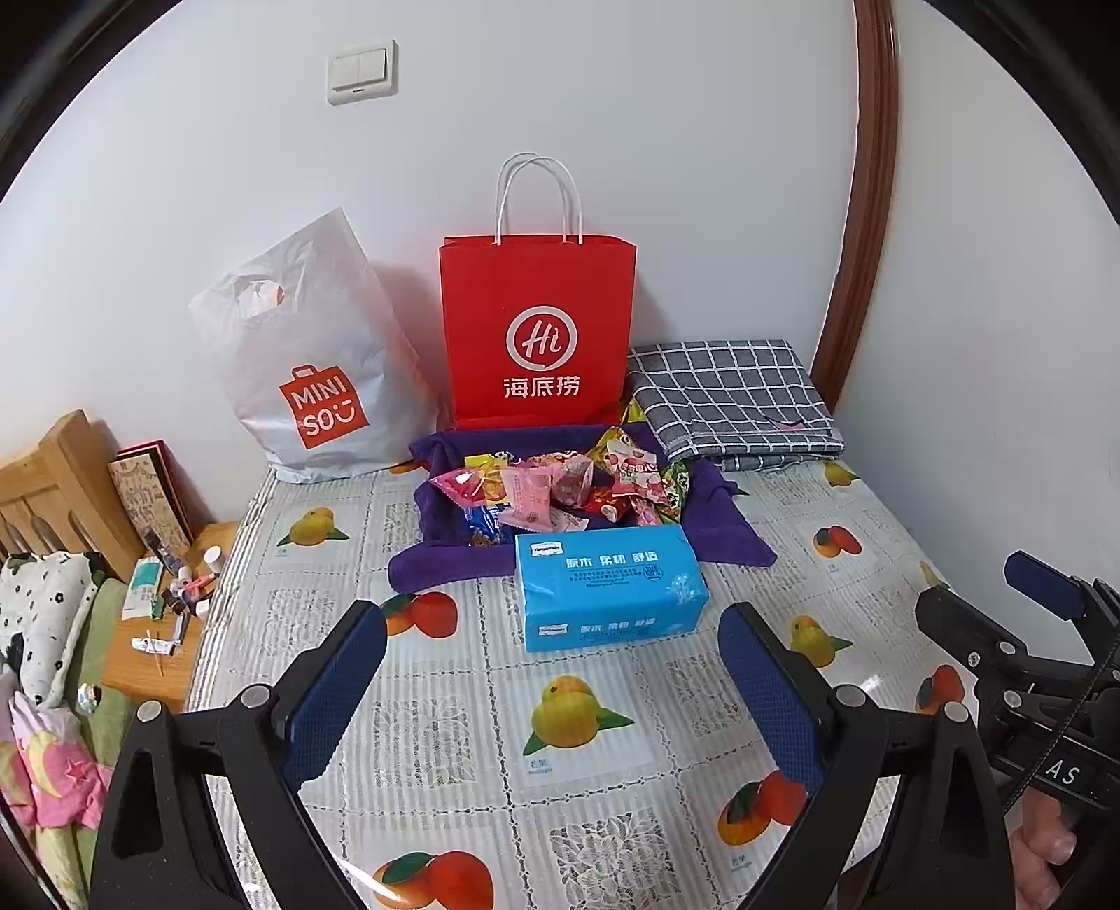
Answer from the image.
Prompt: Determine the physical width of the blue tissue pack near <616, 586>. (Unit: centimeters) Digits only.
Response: 9.9

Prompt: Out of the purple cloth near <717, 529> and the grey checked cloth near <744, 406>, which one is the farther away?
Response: grey checked cloth

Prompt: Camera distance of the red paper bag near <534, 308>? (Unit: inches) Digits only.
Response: 18.0

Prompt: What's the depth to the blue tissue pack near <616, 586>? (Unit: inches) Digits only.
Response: 13.0

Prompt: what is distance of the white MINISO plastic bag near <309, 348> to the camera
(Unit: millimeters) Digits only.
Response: 386

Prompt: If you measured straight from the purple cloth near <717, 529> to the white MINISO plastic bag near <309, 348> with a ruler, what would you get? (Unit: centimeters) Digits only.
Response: 46.4

